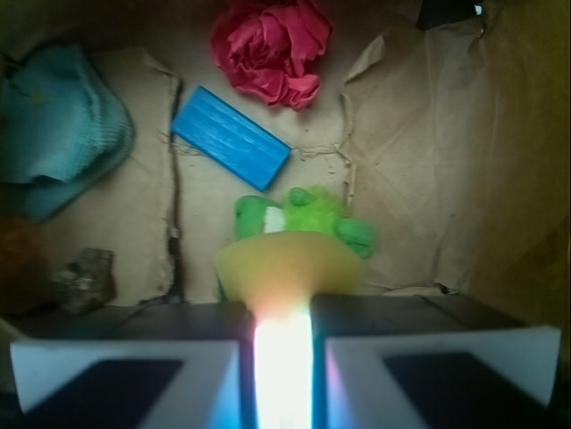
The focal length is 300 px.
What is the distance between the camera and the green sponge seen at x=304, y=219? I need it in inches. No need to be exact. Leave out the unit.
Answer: 6
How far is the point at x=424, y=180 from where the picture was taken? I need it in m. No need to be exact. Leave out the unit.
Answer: 0.17
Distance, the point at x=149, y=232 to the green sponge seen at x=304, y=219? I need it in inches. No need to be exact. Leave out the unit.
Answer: 4
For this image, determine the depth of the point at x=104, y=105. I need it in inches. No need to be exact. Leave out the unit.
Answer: 6
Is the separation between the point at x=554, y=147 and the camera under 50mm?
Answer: no
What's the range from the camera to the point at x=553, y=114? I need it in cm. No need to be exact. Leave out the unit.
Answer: 10
